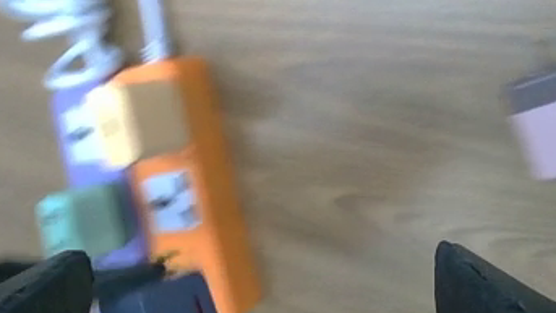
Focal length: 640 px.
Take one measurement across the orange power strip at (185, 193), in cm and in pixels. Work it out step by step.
Physical size ≈ 6.0 cm
Opposite edges: (138, 206), (234, 180)
Apparent size = √((234 − 138)² + (206 − 180)²) = 99 px
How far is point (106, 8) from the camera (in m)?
0.398
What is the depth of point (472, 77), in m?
0.302
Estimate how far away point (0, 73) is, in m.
0.476
